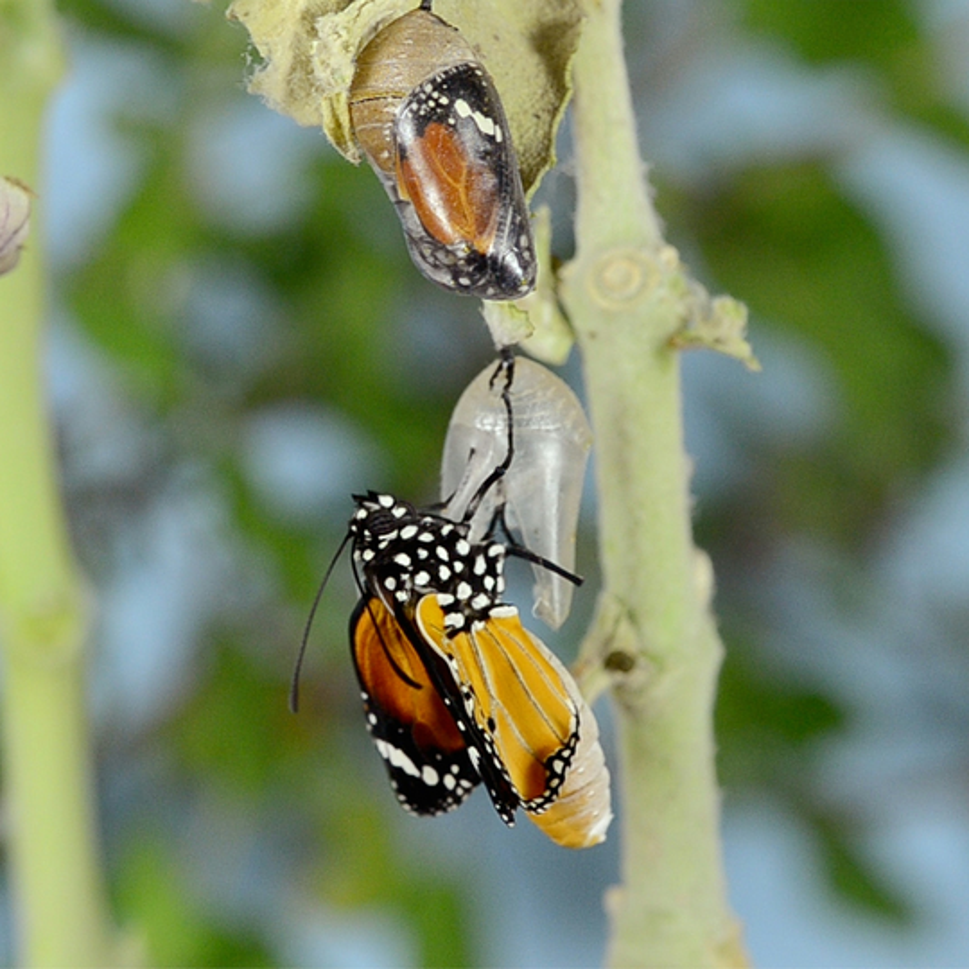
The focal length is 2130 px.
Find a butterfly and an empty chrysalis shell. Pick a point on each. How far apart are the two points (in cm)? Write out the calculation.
Butterfly: pixel (465, 672), depth ≈ 14.2 cm
Empty chrysalis shell: pixel (528, 472), depth ≈ 15.0 cm
Difference across the image ≈ 1.4 cm
Depth difference = 15.0 - 14.2 = 0.8 cm
Distance = sqrt(difference across the image^2 + depth difference^2) = sqrt(1.4^2 + 0.8^2) = 1.6 cm
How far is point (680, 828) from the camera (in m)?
0.157
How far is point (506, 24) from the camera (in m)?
0.133
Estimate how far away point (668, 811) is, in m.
0.156
